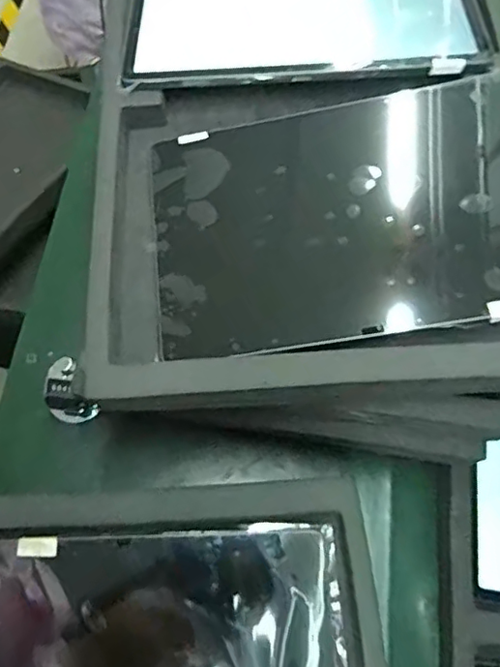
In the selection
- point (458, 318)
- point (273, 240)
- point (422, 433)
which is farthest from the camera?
point (422, 433)

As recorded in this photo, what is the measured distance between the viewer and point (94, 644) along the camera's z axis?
0.682 meters

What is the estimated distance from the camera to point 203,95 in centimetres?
39.4

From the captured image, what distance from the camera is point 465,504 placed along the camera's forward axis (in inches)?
19.07

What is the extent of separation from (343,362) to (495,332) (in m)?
0.086

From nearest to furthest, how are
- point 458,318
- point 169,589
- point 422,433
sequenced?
point 458,318 → point 422,433 → point 169,589

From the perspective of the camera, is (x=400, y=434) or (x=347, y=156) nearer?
(x=347, y=156)

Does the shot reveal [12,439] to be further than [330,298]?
Yes

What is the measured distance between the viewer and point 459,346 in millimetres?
325

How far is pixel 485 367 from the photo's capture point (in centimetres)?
32.0

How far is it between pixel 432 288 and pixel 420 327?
0.025m

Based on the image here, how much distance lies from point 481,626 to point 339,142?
36.1cm

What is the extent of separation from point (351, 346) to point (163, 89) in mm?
223

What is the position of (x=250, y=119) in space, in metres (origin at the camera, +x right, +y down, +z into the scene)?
(0.000, -0.151, 0.393)

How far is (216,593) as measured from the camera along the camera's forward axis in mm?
701

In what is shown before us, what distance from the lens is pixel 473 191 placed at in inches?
14.00

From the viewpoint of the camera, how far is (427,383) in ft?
1.072

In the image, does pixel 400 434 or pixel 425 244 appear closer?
pixel 425 244

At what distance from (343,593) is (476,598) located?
0.500 ft

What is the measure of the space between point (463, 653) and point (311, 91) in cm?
41.1

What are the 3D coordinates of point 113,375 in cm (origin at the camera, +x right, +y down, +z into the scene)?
(-7.7, 2.2, 32.3)

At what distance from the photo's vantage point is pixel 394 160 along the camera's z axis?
367 mm

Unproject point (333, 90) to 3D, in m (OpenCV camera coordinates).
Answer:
(0.057, -0.168, 0.389)
